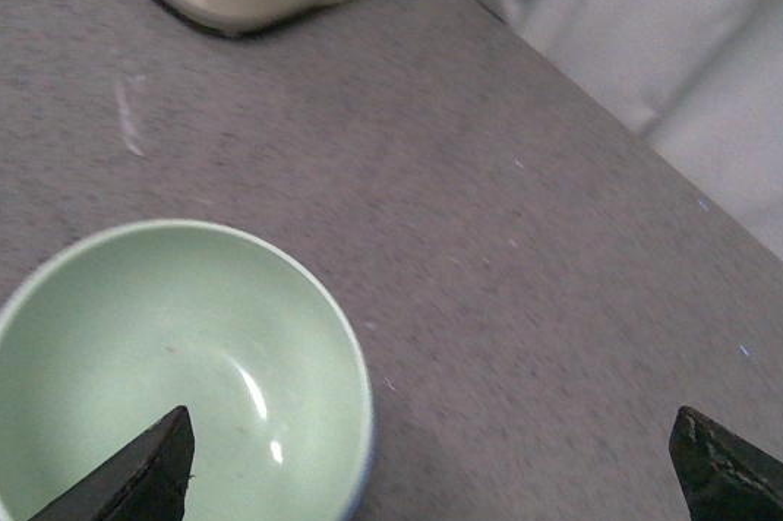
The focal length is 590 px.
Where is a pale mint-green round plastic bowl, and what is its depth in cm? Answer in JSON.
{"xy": [155, 316], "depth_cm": 26.2}
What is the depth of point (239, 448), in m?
0.265
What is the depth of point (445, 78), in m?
0.468
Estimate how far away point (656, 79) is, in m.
0.453
